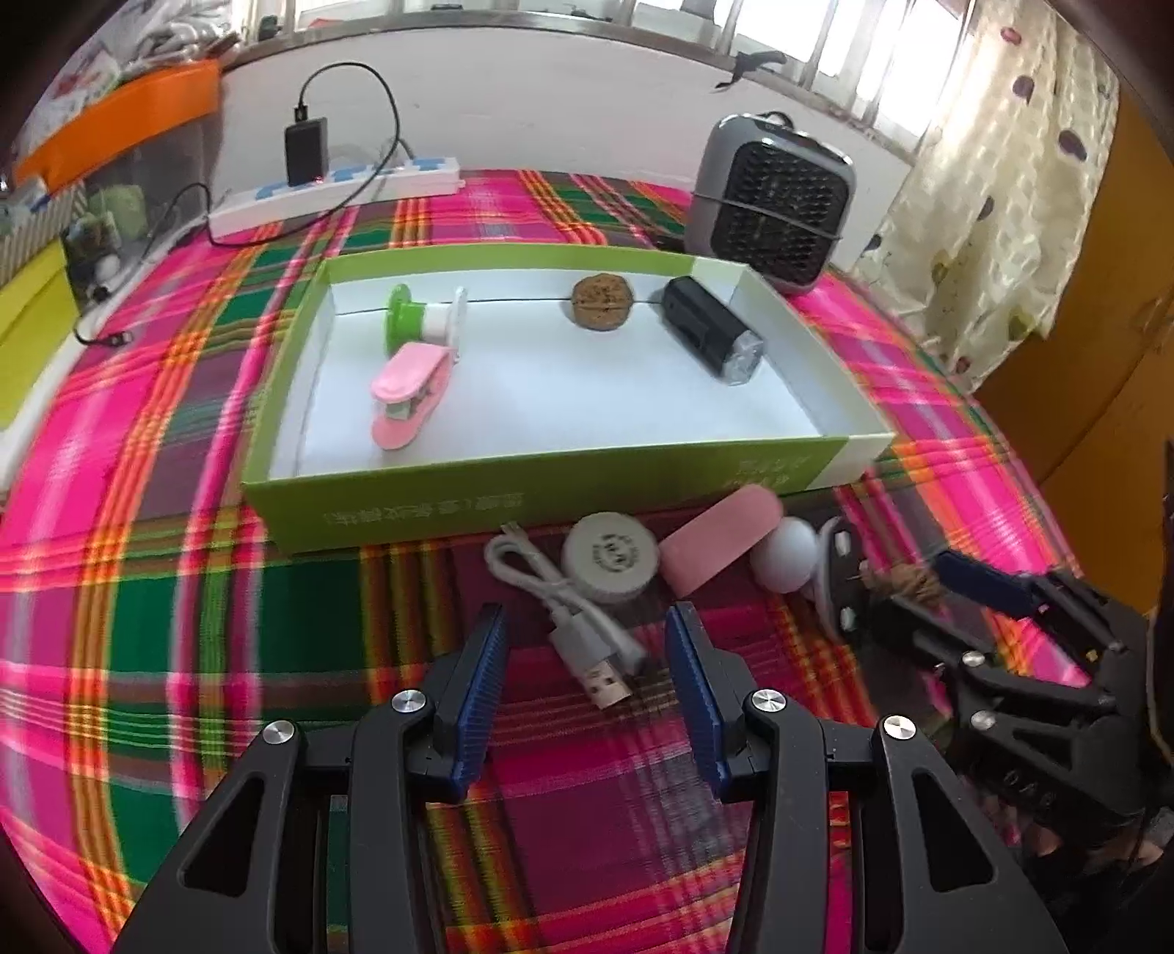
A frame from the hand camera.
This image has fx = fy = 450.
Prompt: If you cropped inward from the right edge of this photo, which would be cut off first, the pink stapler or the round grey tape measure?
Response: The round grey tape measure.

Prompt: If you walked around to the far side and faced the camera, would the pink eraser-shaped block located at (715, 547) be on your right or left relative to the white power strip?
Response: Left.

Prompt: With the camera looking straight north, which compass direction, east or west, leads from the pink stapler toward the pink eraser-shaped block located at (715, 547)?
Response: East.

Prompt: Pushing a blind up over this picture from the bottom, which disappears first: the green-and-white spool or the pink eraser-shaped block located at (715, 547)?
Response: The pink eraser-shaped block.

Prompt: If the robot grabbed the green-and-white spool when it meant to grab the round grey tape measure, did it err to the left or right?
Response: Left.

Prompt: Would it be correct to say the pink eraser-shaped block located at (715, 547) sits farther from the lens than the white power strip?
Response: No.

